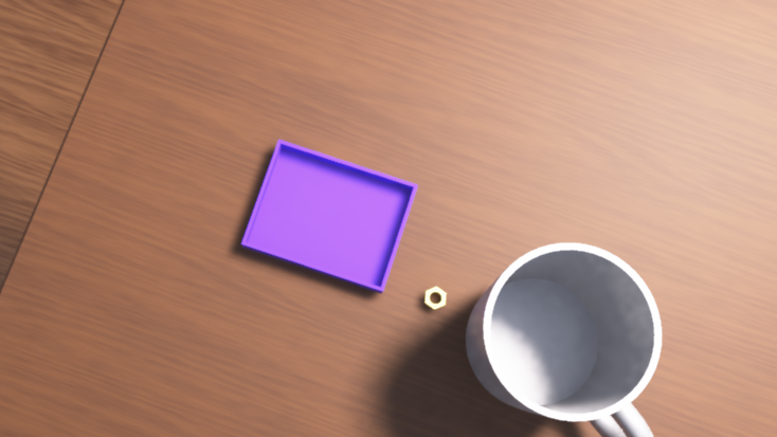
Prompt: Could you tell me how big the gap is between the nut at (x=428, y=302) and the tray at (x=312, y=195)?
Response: Approx. 20 mm.

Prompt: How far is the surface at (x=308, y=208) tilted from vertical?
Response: Approx. 90°.

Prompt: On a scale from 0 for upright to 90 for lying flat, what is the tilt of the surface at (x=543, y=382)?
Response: Approx. 90°.

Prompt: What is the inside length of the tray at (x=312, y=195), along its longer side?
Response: Approx. 69 mm.

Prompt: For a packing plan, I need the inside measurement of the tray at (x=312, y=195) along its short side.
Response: Approx. 52 mm.

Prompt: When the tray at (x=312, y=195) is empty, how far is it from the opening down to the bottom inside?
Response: Approx. 8 mm.

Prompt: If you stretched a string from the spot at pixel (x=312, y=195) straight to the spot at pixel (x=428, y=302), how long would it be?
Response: Approx. 78 mm.

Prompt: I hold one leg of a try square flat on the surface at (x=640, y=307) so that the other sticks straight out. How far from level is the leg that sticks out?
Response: Approx. 2°.

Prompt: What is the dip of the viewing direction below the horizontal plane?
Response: Approx. 78°.

